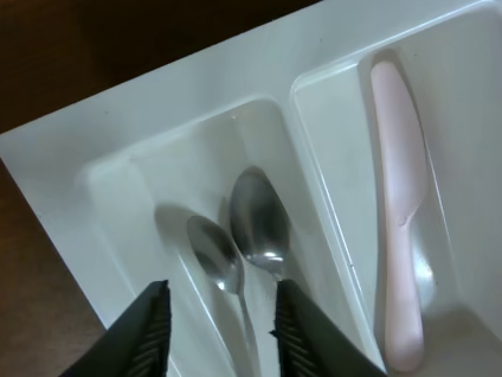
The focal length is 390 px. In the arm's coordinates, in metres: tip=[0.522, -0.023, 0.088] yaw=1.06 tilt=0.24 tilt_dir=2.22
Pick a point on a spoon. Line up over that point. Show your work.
Spoon: at (257, 211)
Where the gripper would land: (206, 187)
Error right in the image ≈ 0.024 m
Error up in the image ≈ -0.010 m
Image right, in the arm's axes = (cos(yaw), sin(yaw)) = (cos(1.06), sin(1.06)) = (0.489, 0.872)
Image up, in the arm's axes = (-sin(yaw), cos(yaw)) = (-0.872, 0.489)
Move = error right × image right + error up × image up = 0.024 × (0.489, 0.872) + (-0.010) × (-0.872, 0.489) = (0.020, 0.016) m
New position = tip + move = (0.522, -0.023) + (0.020, 0.016) = (0.542, -0.007) m
Length of the move = √(0.020² + 0.016²) = 0.026 m
Already lined up (within 0.02 m)? 0.026 ≥ 0.02, so no
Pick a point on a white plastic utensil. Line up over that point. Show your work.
White plastic utensil: at (403, 145)
Where the gripper would land: (206, 187)
Error right in the image ≈ 0.095 m
Error up in the image ≈ 0.021 m
Image right, in the arm's axes = (cos(yaw), sin(yaw)) = (cos(1.06), sin(1.06)) = (0.489, 0.872)
Image up, in the arm's axes = (-sin(yaw), cos(yaw)) = (-0.872, 0.489)
Move = error right × image right + error up × image up = 0.095 × (0.489, 0.872) + 0.021 × (-0.872, 0.489) = (0.028, 0.093) m
New position = tip + move = (0.522, -0.023) + (0.028, 0.093) = (0.550, 0.070) m
Length of the move = √(0.028² + 0.093²) = 0.097 m
Already lined up (within 0.02 m)? 0.097 ≥ 0.02, so no
